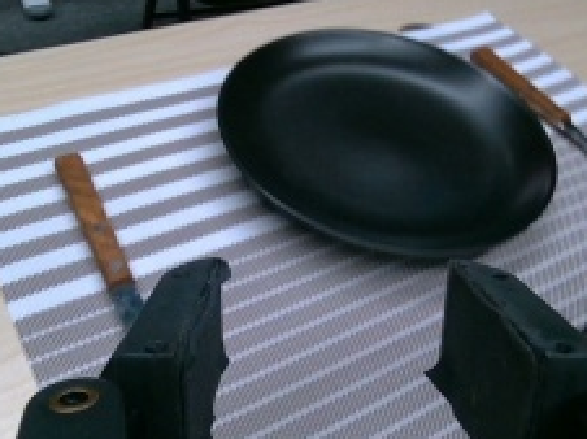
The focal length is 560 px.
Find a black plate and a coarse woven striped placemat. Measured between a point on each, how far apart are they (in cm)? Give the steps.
Black plate: pixel (383, 141), depth ≈ 36.6 cm
Coarse woven striped placemat: pixel (336, 427), depth ≈ 25.1 cm
Offset in the image plane ≈ 16.0 cm
Depth offset = 36.6 − 25.1 = 11.5 cm
Total distance = √(offset in the image plane² + depth offset²) = √(16.0² + 11.5²) = 19.7 cm
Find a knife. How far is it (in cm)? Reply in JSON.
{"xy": [71, 170], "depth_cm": 31.4}
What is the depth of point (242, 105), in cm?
35.2
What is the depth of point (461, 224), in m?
0.322
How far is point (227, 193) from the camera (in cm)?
33.0
